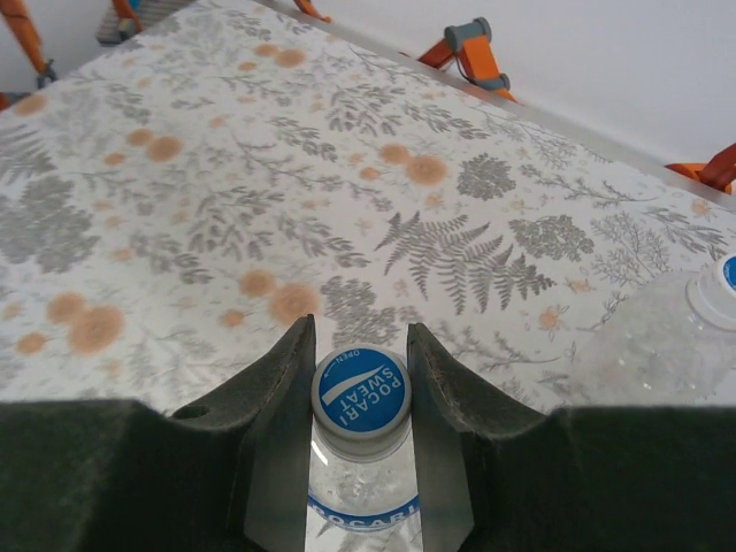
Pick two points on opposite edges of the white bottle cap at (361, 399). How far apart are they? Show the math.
Physical size ≈ 3.4 cm
Endpoints: (361, 344), (361, 461)
Apparent size = 461 - 344 = 117 px
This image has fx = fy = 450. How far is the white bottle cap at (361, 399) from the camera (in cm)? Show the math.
Depth = focal length * physical size / apparent size = 450 * 3.4 / 117 = 13.1 cm
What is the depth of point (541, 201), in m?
0.43
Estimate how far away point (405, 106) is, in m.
0.52
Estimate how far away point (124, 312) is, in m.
0.40
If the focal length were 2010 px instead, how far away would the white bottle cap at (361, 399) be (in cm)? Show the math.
Depth = focal length * physical size / apparent size = 2010 * 3.4 / 117 = 58.4 cm
